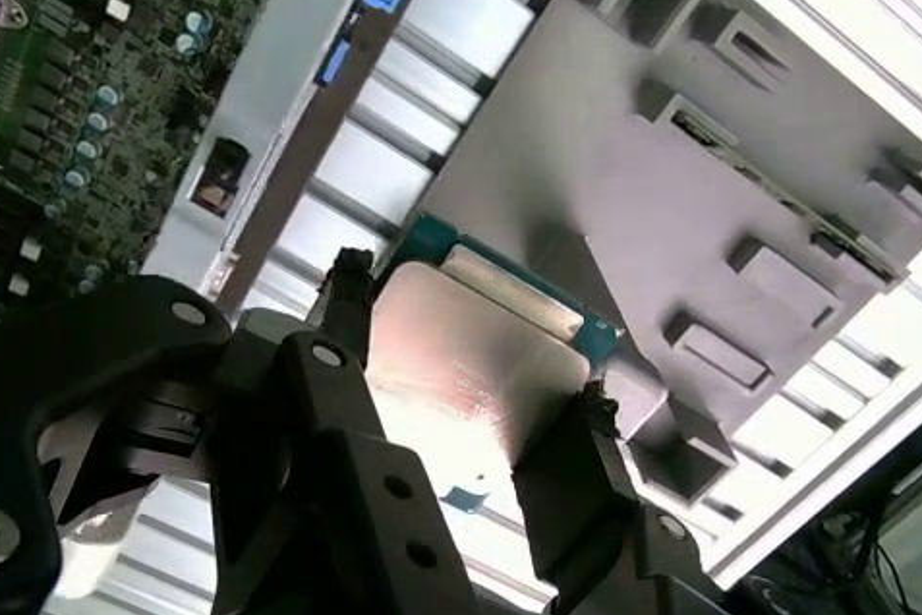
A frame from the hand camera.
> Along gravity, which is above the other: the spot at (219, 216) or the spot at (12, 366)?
the spot at (12, 366)
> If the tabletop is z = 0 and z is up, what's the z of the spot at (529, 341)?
~0.233 m
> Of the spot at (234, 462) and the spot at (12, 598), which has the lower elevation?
the spot at (234, 462)
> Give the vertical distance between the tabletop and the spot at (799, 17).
~0.000 m
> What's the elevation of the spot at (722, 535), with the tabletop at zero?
~0.000 m
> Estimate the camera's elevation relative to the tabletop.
~0.357 m
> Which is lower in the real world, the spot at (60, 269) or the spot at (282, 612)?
the spot at (60, 269)
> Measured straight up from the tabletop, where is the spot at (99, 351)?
~0.278 m
